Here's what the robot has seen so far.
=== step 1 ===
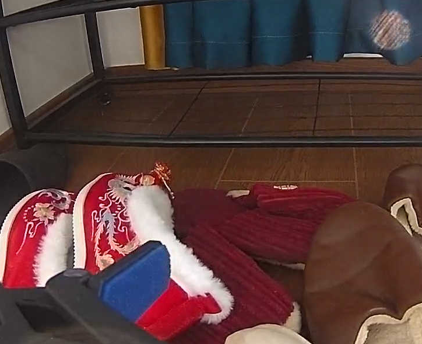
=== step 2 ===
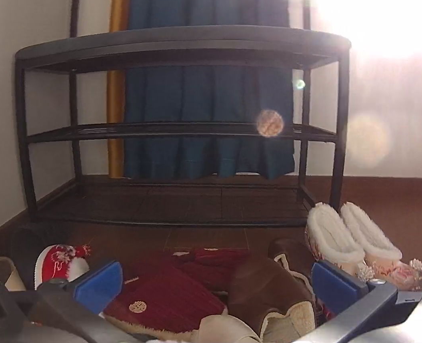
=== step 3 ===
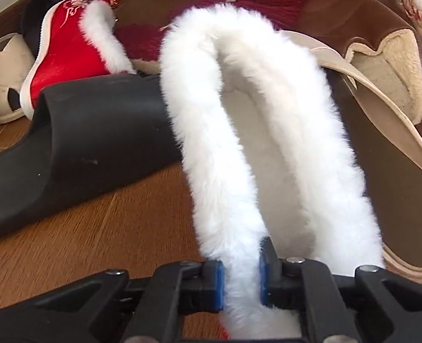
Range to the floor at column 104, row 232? 23.9 centimetres
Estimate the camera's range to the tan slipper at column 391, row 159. 20.2 centimetres
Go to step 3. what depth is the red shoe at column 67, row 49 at 32.8 centimetres
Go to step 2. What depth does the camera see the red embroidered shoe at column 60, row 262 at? 43.6 centimetres
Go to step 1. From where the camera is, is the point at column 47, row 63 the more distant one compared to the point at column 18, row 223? yes
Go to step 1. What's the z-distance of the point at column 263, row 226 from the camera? 44.4 centimetres
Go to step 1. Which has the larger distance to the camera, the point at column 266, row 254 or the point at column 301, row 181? the point at column 301, row 181
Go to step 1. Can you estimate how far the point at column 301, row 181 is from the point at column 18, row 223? 37.7 centimetres
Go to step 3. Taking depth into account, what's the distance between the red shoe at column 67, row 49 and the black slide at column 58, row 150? 16.5 centimetres
